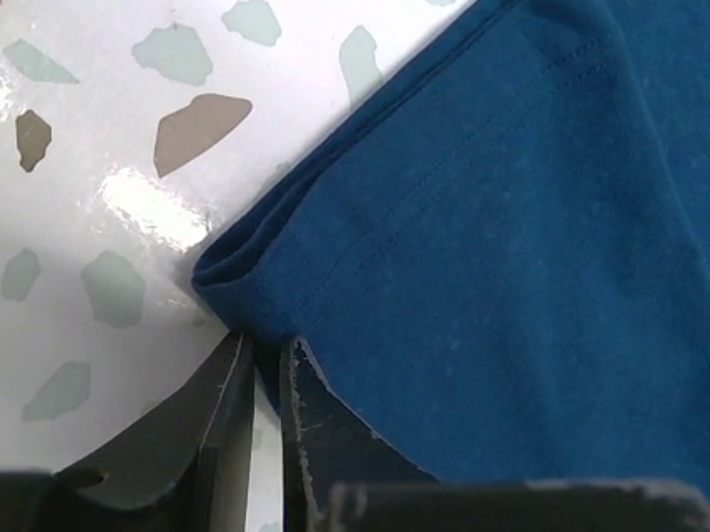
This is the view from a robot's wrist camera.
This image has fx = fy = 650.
- Is pixel (459, 458) set back farther from the camera than pixel (281, 172)? Return JSON.
- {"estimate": true}
- Find the distance between pixel (491, 30) and the camera. Give it in centimeters. Return JSON.
- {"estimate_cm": 18.0}
- Of the two, pixel (27, 193) and pixel (393, 158), which one is farther back? Return JSON.
- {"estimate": "pixel (393, 158)"}
- depth from camera for pixel (305, 333)
Give it in centimeters. Return JSON.
- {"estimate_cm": 16.3}
- Depth reading at pixel (112, 250) in centimeters? Return JSON.
- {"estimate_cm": 14.1}
- Give me the direct distance from pixel (305, 333) to pixel (27, 193). Give it in centimeters. Return JSON.
- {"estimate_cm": 7.2}
- dist pixel (459, 458) to pixel (281, 172) in centimeters? Return JSON.
- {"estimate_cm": 9.6}
- Now find how far pixel (112, 250) is from pixel (393, 158). Give it in centimeters. Return JSON.
- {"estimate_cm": 7.4}
